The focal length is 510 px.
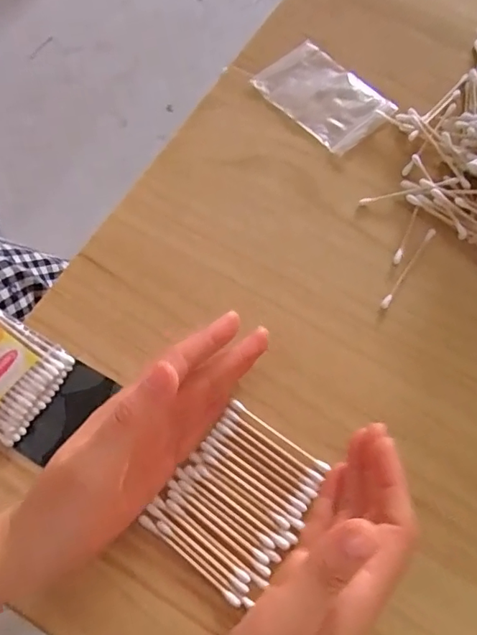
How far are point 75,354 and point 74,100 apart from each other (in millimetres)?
908

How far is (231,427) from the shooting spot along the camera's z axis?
304mm

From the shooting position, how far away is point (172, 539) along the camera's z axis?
0.29 meters

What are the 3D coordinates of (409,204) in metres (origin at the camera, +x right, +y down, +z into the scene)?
(0.121, -0.080, 0.353)

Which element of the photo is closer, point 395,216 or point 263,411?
point 263,411

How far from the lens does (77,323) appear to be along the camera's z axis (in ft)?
1.10

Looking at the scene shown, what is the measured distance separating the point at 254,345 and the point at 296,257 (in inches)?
3.33

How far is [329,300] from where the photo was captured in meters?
0.33

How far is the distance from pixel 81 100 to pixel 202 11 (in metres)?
0.35

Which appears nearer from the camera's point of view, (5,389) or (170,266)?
(5,389)

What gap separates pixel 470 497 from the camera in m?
0.29

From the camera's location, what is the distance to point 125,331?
33.5cm

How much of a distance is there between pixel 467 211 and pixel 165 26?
980mm

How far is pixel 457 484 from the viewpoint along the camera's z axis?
292 millimetres

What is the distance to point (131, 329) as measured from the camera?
336 millimetres

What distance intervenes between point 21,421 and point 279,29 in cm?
35.3

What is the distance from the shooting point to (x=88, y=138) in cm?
108.8

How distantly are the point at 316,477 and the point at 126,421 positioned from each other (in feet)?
0.42

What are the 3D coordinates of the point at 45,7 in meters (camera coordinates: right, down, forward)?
(-0.389, -0.628, 1.043)

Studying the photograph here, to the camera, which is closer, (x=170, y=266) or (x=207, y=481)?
(x=207, y=481)

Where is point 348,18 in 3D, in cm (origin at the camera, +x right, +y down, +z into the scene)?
(9.0, -24.6, 41.1)
